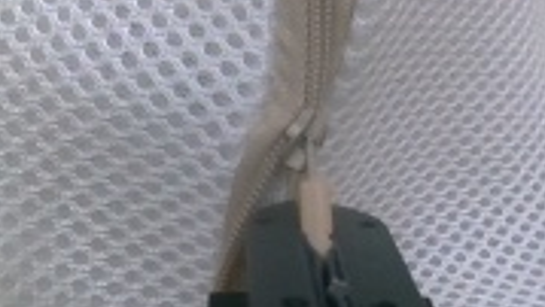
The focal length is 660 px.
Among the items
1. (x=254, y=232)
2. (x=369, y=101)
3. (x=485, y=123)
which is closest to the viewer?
(x=254, y=232)

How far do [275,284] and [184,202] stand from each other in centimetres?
2.8

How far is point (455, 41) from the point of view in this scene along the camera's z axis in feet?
0.541

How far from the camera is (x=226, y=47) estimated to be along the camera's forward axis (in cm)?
10.4

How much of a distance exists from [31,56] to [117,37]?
0.042 ft

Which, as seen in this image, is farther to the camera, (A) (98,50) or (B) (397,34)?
(B) (397,34)

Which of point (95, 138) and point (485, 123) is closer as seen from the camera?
point (95, 138)

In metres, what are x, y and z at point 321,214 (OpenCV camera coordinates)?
(0.007, 0.009, 0.096)

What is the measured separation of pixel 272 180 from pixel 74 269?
0.109 ft

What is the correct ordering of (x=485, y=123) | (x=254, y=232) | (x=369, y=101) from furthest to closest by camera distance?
(x=485, y=123)
(x=369, y=101)
(x=254, y=232)

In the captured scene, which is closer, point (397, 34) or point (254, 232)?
point (254, 232)

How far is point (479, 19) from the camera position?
171 mm

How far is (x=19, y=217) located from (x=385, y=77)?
8.1 cm

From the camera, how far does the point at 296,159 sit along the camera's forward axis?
106mm

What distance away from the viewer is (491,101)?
6.70 inches

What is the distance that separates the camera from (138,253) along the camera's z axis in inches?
3.98

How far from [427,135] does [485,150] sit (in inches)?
0.82

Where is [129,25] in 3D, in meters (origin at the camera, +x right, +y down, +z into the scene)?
(-0.022, -0.019, 0.102)

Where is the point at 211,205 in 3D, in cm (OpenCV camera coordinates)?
(-1.0, 0.8, 10.4)

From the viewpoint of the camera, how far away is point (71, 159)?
9.9 centimetres

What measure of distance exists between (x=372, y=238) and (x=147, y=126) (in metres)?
0.038

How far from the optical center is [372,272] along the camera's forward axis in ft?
0.272

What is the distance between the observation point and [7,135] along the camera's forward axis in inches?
3.77
